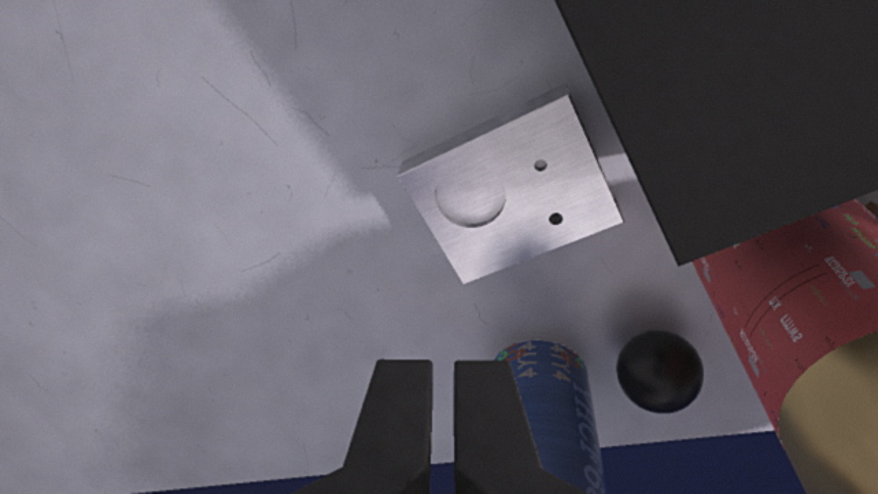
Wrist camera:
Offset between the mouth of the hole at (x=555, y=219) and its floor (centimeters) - 0.8 cm
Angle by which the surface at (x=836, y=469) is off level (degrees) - 63°
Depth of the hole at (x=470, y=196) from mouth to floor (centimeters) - 0.4 cm
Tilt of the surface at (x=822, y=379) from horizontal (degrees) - 90°
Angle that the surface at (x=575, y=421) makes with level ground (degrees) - 90°
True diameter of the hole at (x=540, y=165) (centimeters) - 0.5 cm
